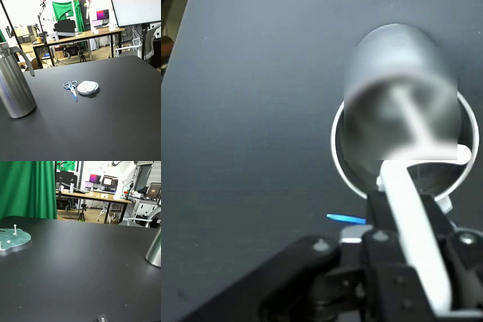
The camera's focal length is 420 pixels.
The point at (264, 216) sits 54.5 cm from the camera.
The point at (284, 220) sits 54.3 cm from the camera.
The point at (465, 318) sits 9.4 cm from the camera.
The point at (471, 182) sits 48.7 cm from the camera.
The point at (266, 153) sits 51.1 cm from the camera.
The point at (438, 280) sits 11.8 cm from the camera.
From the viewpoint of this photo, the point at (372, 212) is 15.0 cm away.
